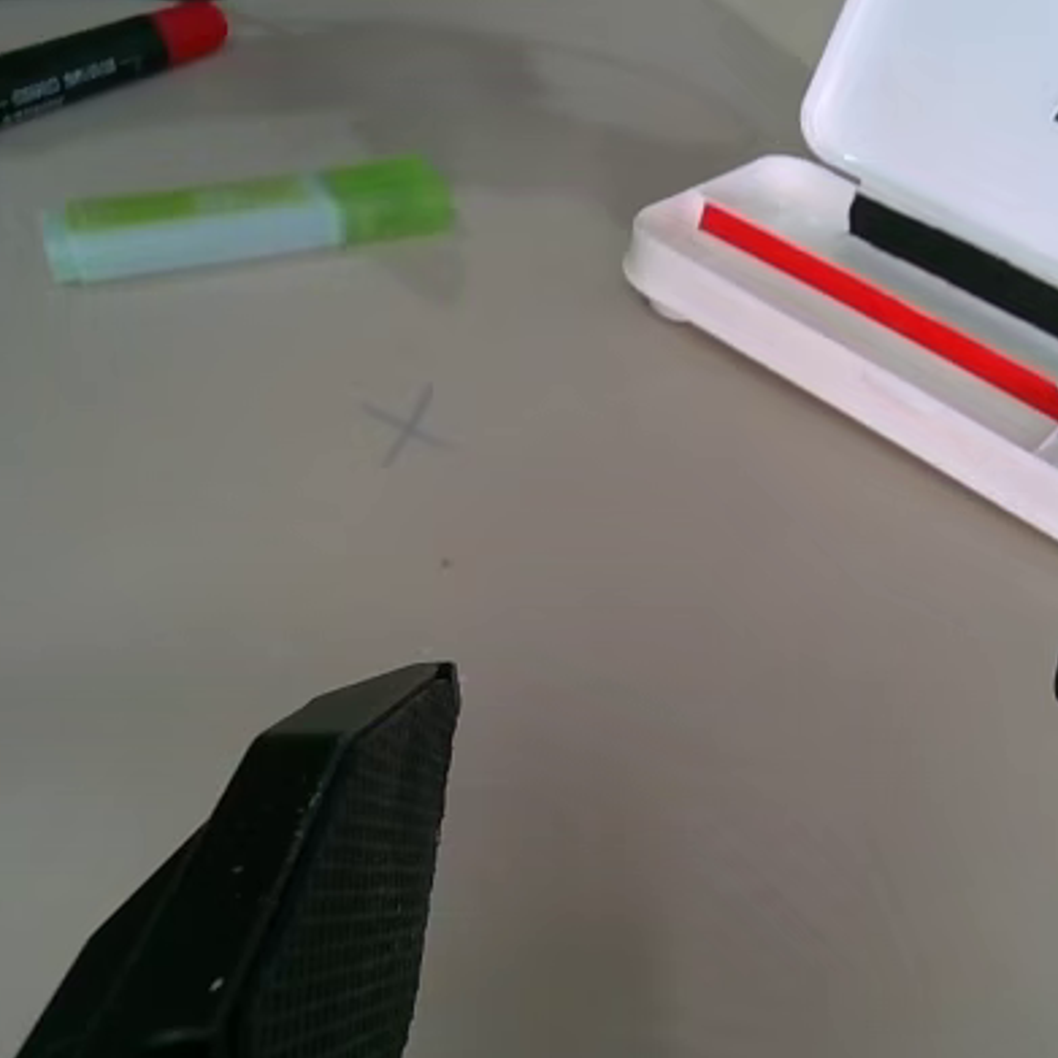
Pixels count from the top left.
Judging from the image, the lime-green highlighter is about 11.1 centimetres long.
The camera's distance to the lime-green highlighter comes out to 28.3 centimetres.
